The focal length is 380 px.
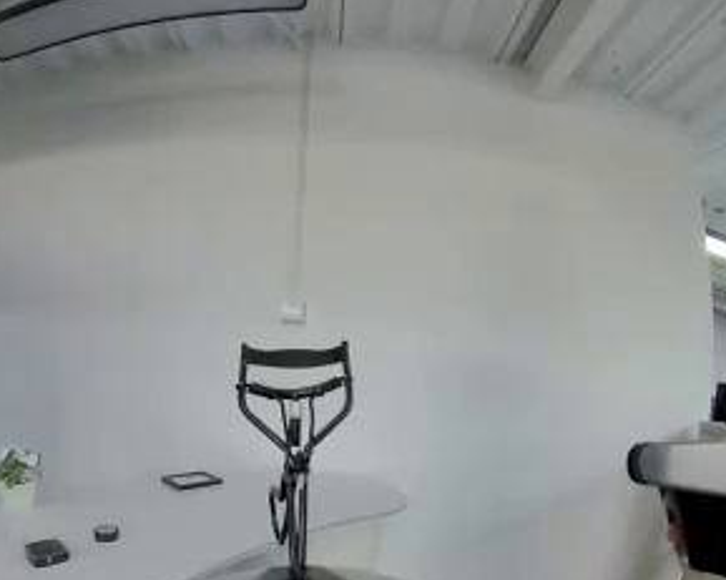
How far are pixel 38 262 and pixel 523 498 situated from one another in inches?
92.05

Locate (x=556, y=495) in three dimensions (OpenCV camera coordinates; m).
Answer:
(0.840, 0.806, 1.366)

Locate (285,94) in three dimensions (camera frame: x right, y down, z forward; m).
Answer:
(-0.321, -0.891, 1.665)

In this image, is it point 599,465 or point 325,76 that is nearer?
point 599,465

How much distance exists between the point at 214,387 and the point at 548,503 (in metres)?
1.447

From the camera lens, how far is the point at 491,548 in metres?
1.285

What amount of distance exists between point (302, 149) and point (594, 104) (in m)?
1.513

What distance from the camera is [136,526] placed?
608 mm

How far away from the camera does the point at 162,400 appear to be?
1.287m

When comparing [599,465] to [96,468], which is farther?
[599,465]

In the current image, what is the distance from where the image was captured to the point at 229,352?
4.468ft

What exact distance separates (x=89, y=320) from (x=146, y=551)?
1165 millimetres

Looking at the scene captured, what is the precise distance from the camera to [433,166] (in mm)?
1640

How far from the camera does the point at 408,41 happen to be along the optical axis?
1815mm

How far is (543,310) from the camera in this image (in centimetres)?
154.2

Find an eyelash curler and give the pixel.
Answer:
(292, 405)

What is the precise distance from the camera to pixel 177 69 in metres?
1.662
